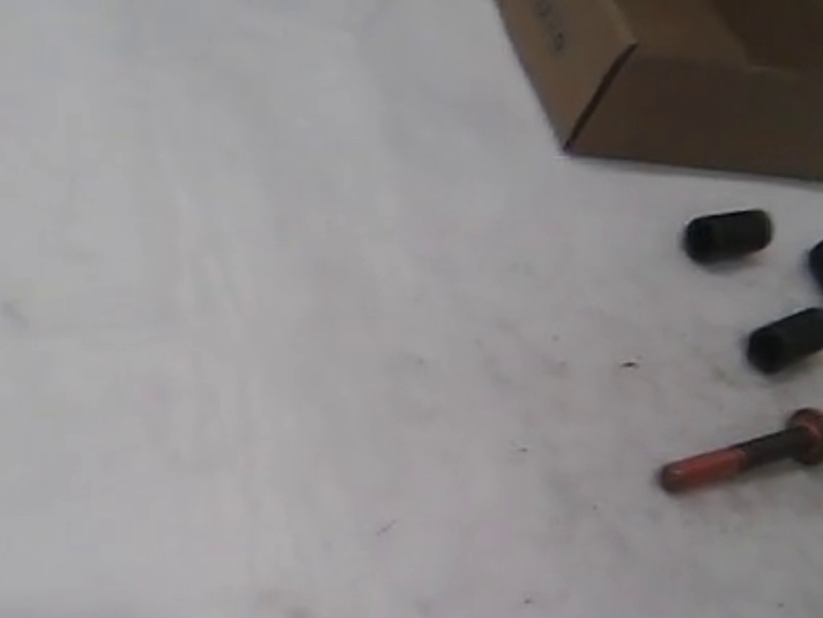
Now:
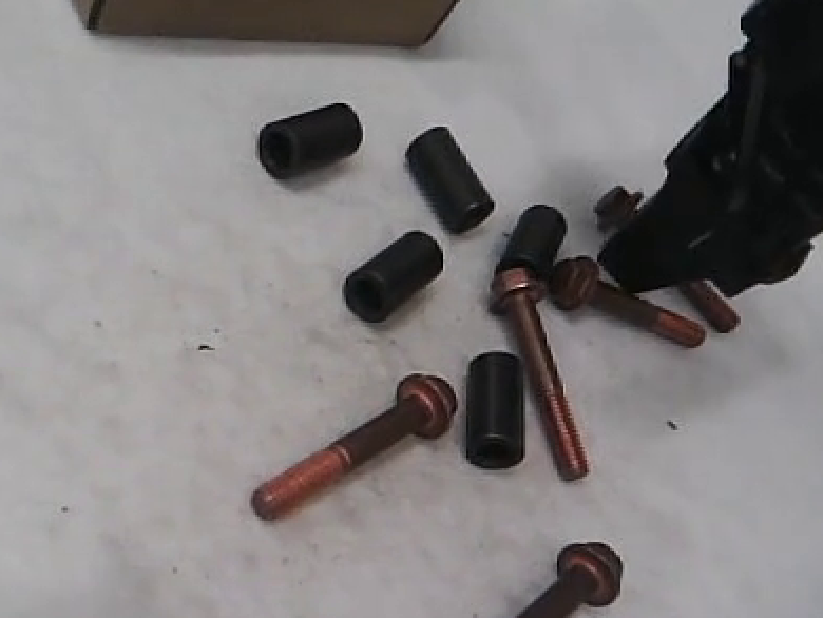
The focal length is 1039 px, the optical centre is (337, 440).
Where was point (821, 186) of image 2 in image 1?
moved
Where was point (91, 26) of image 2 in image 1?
[567, 149]
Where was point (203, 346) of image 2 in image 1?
[630, 364]
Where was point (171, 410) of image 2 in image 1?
[604, 403]
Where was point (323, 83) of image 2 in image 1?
[742, 199]
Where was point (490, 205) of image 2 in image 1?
out of view
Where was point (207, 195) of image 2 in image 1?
[641, 265]
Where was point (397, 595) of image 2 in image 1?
[775, 572]
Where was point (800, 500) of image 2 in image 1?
out of view
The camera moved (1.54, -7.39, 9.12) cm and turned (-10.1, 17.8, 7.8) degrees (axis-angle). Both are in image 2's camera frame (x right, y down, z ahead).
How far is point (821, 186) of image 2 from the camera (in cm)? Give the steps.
Match in image 1: it moved, so can't triangulate
Estimated depth: about 31.4 cm
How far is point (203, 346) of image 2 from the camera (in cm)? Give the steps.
Match in image 1: (630, 364)
Lens distortion: small
Without the rotation = (630, 364) rotated by (10.1, -17.8, -7.8) degrees = (278, 163)
Shift in y = 163 - 346 = -183 px
Pixels from centre = 163 - 440 = -277 px
Depth = (focal length * move down - pixels from centre * move ahead) / shift = (1039 * (-7.39) - (-277) * 9.12) / (-183) = (-7678.21 - (-2526.24)) / (-183) = -5151.97 / (-183) = 28.2 cm
